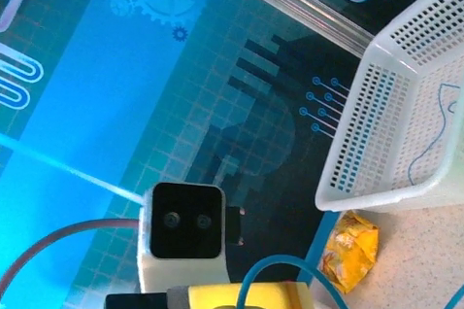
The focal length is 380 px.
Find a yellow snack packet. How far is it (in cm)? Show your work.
Pixel: (348, 257)
Edges: (328, 240), (371, 266)
Size in the image = √((371 - 328)² + (266 - 240)²) = 50 px
Actual size ≈ 8.1 cm
Depth = focal length × actual size / size in the image = 380 × 8.1 / 50 = 61.6 cm
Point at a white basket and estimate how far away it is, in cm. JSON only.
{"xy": [403, 145], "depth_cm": 63.5}
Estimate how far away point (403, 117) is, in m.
0.660
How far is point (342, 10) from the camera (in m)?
0.776
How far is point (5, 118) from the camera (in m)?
0.670
